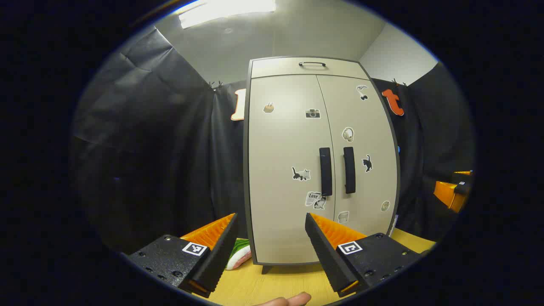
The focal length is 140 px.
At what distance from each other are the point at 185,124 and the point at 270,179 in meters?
0.54

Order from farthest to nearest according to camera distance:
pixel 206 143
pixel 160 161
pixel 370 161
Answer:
pixel 206 143 > pixel 160 161 > pixel 370 161

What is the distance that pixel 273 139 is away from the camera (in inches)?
14.66

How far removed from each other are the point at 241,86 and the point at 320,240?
3.251 feet

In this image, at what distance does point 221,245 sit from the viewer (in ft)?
0.25

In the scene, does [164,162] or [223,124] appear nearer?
[164,162]

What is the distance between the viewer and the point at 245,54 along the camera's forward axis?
1131mm

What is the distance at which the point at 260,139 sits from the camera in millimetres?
376

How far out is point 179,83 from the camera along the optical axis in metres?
0.49

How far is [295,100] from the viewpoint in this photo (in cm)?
38.5

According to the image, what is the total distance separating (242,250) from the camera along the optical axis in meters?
0.47

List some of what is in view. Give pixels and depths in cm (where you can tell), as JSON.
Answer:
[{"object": "beige double-door shoe cabinet", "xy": [318, 165], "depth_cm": 34.9}, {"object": "yellow table", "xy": [276, 284]}]

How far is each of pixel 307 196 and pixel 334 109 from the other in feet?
0.99

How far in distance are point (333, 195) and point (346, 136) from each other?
19.6 centimetres

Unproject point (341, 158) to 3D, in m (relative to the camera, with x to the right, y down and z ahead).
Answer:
(0.196, 0.009, 0.348)

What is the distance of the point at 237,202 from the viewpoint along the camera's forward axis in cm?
74.1

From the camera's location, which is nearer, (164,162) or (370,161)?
(370,161)

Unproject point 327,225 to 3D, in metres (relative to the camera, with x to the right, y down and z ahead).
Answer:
(0.054, 0.076, 0.106)
